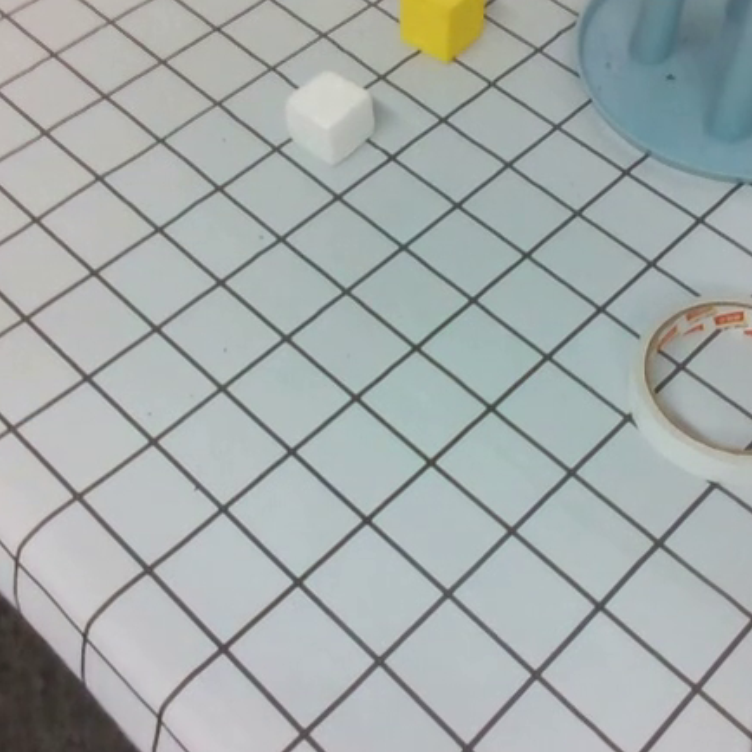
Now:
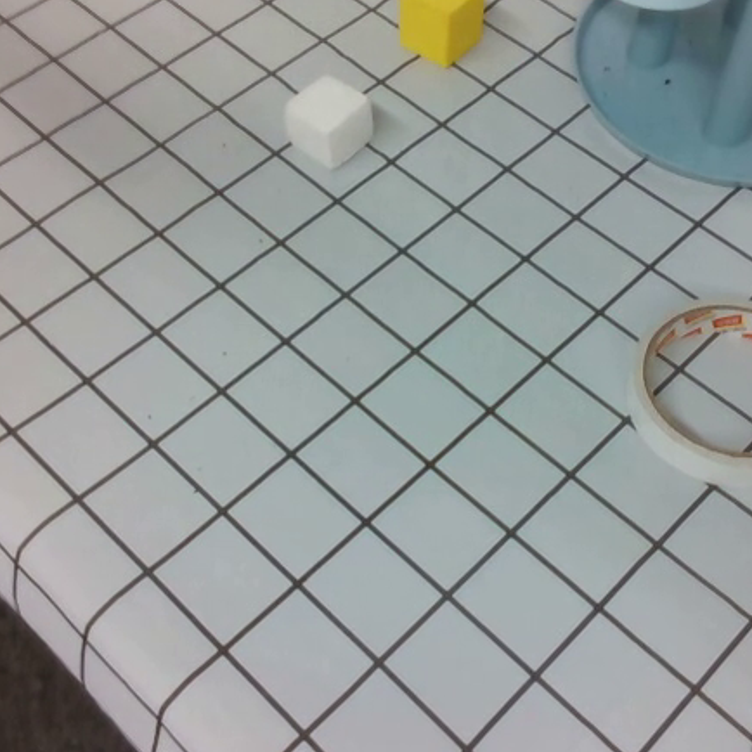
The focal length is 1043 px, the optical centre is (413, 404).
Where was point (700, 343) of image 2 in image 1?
[702, 340]
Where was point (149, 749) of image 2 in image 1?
[150, 747]
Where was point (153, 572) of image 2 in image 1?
[153, 570]
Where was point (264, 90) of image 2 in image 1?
[264, 86]
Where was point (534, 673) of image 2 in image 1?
[535, 671]
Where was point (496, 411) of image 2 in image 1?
[497, 408]
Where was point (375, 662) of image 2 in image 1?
[375, 661]
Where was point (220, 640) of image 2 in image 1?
[221, 638]
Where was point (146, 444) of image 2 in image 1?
[146, 441]
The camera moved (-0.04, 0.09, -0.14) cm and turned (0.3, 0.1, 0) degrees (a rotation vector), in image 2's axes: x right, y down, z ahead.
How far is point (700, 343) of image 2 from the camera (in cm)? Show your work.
Match in image 1: (702, 340)
Lens distortion: small
Corrected for the turn = (702, 340) rotated by (-0.3, -0.1, 0) degrees = (700, 346)
Parallax in y = 346 - 343 = 3 px, too small to triangulate
Estimated depth ≈ 51.1 cm
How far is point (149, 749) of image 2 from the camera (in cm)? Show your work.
Match in image 1: (150, 747)
Lens distortion: small
Corrected for the turn = (150, 747) rotated by (-0.3, -0.1, 0) degrees = (148, 753)
Parallax in y = 753 - 749 = 4 px, too small to triangulate
Estimated depth ≈ 43.0 cm
